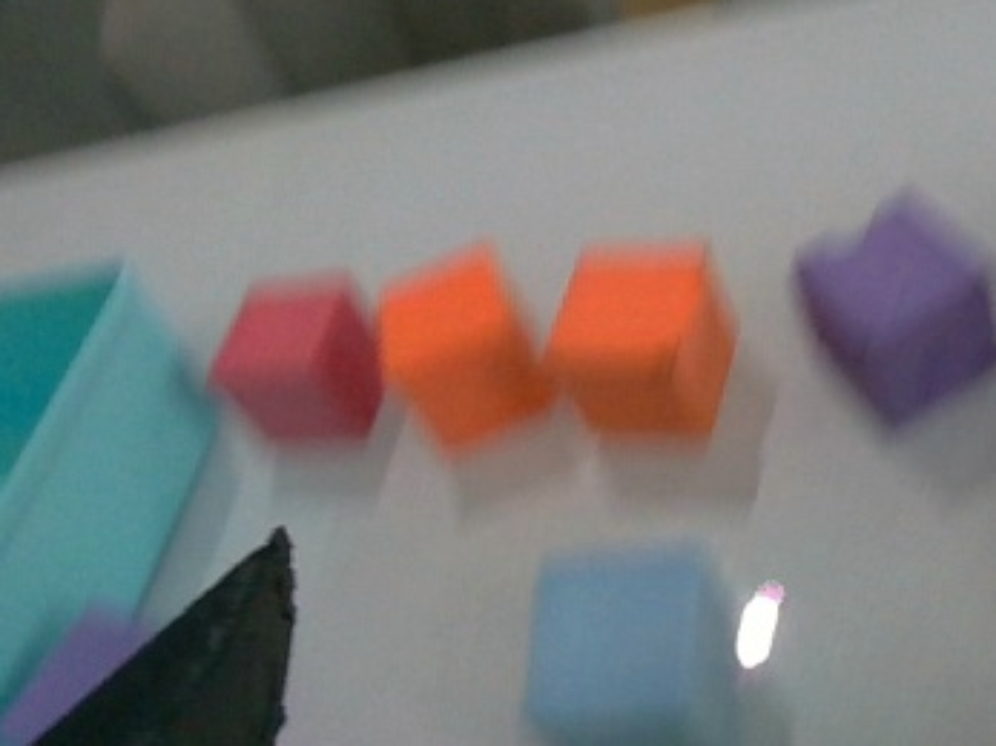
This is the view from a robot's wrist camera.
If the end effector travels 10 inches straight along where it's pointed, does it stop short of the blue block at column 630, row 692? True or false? False.
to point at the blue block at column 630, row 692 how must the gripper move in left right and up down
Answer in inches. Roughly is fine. Left 0 inches / down 9 inches.
